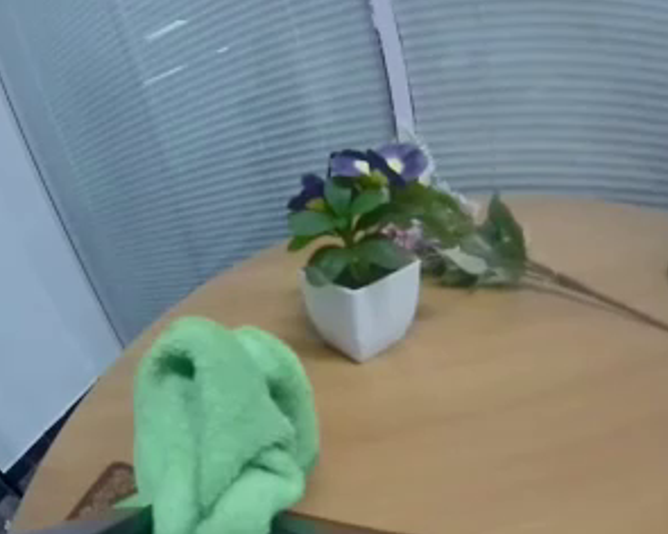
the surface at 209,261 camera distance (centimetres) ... 89.1
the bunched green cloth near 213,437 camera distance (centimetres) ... 7.8
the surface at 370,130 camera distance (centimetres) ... 69.6
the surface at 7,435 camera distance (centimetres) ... 79.0
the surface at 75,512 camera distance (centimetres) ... 9.8
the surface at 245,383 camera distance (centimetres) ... 8.9
